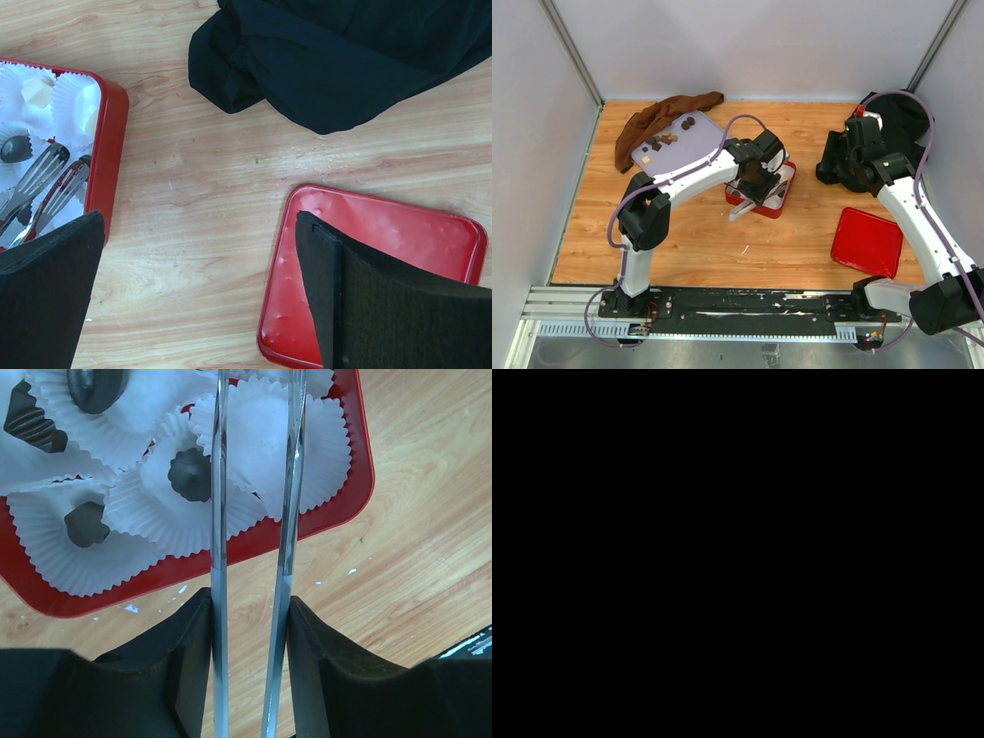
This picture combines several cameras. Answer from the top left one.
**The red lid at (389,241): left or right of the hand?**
That's right.

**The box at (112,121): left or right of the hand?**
That's left.

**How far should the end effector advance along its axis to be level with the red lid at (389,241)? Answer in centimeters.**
8.6 centimeters more.

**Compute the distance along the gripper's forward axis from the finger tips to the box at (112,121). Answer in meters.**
The box at (112,121): 0.163 meters.

